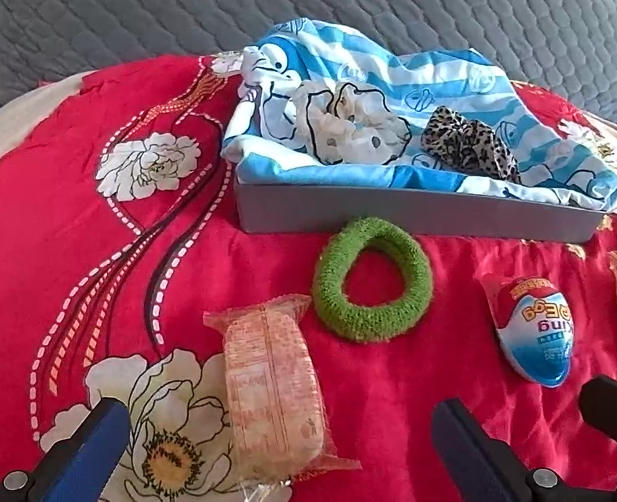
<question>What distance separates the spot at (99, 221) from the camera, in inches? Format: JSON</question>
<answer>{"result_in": 8.8}</answer>
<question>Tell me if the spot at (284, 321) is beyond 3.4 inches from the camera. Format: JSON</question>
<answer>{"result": true}</answer>
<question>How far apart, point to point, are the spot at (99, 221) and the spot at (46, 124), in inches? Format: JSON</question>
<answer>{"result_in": 8.8}</answer>
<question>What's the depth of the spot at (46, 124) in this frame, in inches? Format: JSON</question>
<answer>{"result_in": 12.7}</answer>
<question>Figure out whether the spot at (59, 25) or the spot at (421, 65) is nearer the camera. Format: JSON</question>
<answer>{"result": "spot at (421, 65)"}</answer>
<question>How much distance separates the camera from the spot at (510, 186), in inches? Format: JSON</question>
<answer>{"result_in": 9.0}</answer>
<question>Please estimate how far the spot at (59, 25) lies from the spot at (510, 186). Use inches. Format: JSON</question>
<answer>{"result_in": 28.1}</answer>
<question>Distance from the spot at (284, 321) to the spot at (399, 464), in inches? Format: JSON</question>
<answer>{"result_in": 3.4}</answer>
